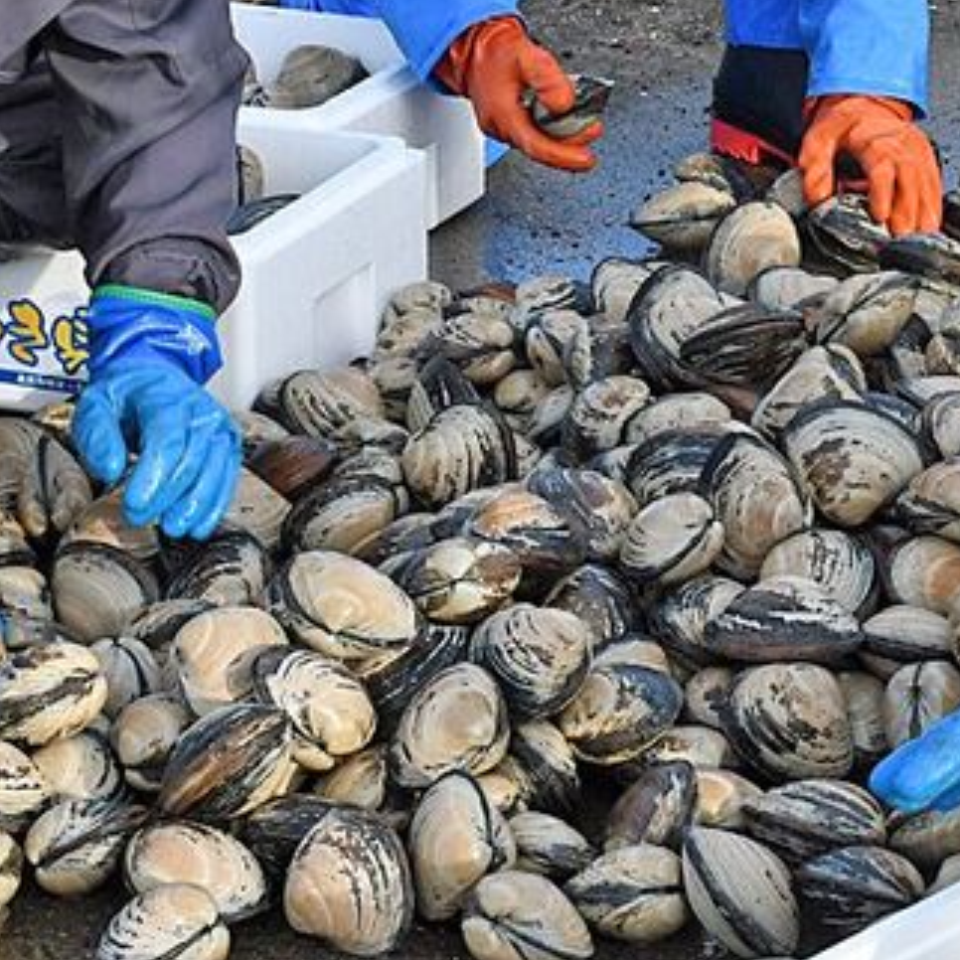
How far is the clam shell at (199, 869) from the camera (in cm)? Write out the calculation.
Edge pixels: (125, 847), (270, 891)
True span ≈ 12.9 cm
Span in pixels = √((270 - 125)² + (891 - 847)²) = 152 px
Focal length ≈ 2980 px
Distance = focal length × true span / span in pixels = 2980 × 12.9 / 152 = 252.9 cm
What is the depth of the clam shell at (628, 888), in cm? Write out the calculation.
Edge pixels: (565, 890), (684, 890)
True span ≈ 10.1 cm
Span in pixels = 684 - 565 = 119 px
Distance = focal length × true span / span in pixels = 2980 × 10.1 / 119 = 252.9 cm
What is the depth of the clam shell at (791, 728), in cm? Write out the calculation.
Edge pixels: (726, 721), (852, 721)
True span ≈ 11.6 cm
Span in pixels = 852 - 726 = 126 px
Distance = focal length × true span / span in pixels = 2980 × 11.6 / 126 = 274.3 cm
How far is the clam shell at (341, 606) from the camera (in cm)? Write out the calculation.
Edge pixels: (281, 572), (412, 646)
True span ≈ 14.2 cm
Span in pixels = √((412 - 281)² + (646 - 572)²) = 150 px
Distance = focal length × true span / span in pixels = 2980 × 14.2 / 150 = 282.1 cm
